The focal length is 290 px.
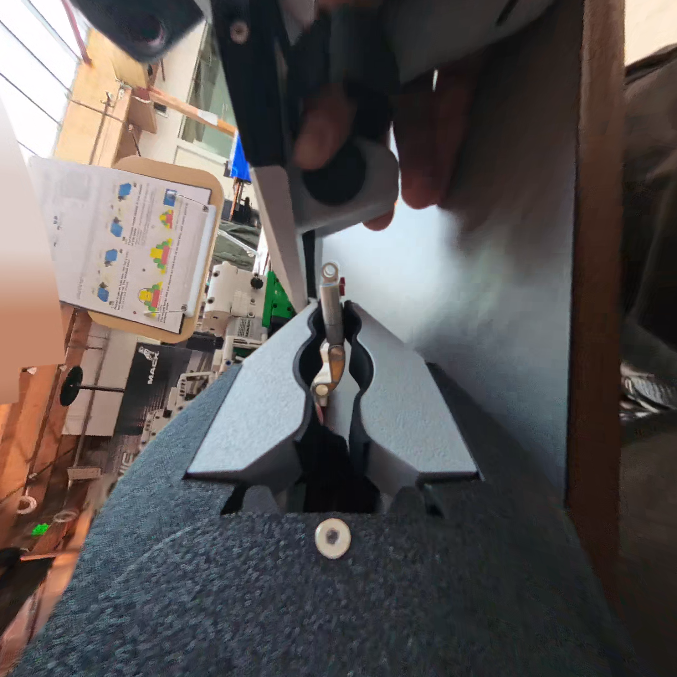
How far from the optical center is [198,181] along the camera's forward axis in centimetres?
54.9

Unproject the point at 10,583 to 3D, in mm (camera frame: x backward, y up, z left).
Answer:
(-4403, -3781, 5067)

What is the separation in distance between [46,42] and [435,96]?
8.372 m

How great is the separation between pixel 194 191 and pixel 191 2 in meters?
0.479

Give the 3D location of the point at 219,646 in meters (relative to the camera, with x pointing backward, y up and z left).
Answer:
(-0.039, -0.042, 0.016)

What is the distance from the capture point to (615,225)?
0.095 metres

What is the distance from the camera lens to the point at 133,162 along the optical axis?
563mm

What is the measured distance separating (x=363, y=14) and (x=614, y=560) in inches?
6.86

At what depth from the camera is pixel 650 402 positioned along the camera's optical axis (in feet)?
1.113

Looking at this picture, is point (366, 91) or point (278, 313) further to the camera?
point (278, 313)

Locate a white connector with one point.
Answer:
[324,367]

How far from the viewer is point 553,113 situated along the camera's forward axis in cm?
10.3

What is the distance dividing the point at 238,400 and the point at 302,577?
0.048m

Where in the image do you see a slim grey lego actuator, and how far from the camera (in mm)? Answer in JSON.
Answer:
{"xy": [330, 292], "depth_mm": 113}

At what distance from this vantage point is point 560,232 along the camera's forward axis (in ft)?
0.309

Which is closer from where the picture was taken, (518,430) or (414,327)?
(518,430)

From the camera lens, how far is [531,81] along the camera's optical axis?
4.49 inches

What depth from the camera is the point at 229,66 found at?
9.4 cm

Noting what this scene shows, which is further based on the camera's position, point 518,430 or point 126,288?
point 126,288
